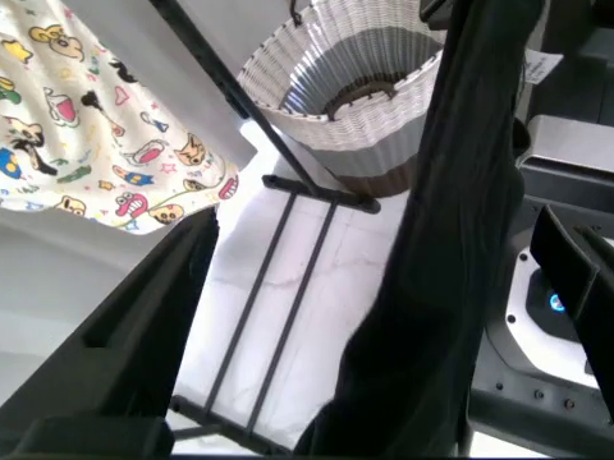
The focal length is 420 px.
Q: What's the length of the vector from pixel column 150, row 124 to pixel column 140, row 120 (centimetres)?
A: Around 1.3 cm
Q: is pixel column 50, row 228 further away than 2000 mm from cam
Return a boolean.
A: False
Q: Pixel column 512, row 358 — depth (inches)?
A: Around 14.4 in
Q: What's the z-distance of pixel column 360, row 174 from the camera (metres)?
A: Around 1.090 m
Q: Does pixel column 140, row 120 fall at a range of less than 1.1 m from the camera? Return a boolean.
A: True
